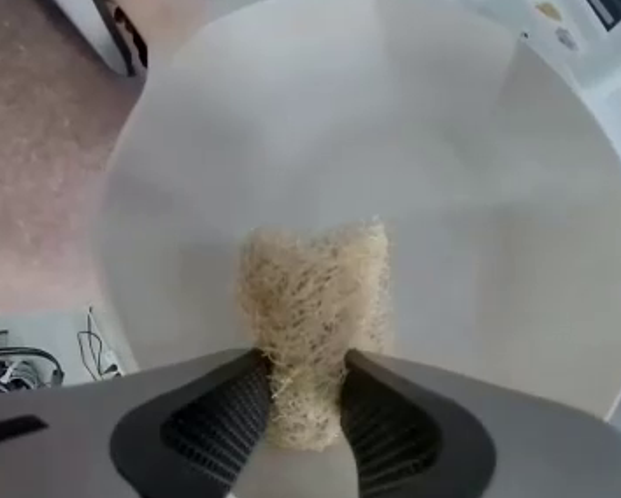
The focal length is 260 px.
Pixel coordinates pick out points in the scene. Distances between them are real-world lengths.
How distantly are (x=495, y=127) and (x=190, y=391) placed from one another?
0.262m

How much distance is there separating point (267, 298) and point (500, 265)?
17.6 cm

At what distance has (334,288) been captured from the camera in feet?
0.317

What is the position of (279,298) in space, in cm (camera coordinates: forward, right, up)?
(9.8, -1.1, -1.9)

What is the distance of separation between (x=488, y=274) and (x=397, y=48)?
188mm

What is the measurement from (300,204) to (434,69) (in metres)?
0.158

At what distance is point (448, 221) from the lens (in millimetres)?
179

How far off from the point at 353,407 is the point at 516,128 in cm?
24.4

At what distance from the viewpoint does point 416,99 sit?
0.610 ft

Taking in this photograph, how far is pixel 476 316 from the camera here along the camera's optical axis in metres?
0.173

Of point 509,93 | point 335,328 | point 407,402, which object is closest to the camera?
point 407,402

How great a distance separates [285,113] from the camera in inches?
7.38

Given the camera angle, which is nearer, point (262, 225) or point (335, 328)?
point (335, 328)

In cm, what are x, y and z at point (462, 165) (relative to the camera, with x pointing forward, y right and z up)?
(18.1, 11.8, 6.3)

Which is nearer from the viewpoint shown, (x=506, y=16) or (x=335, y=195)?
(x=335, y=195)

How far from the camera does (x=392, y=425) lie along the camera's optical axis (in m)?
0.075

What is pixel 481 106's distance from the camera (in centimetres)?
18.2

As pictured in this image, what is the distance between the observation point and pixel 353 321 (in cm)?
10.0

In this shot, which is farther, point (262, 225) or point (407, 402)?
point (262, 225)

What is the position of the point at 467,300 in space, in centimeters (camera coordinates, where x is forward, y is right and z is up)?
(17.4, 11.3, -3.9)

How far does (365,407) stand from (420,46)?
0.239 meters

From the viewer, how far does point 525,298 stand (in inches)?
6.75

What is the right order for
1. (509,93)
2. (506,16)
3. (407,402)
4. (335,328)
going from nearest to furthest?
(407,402) < (335,328) < (509,93) < (506,16)
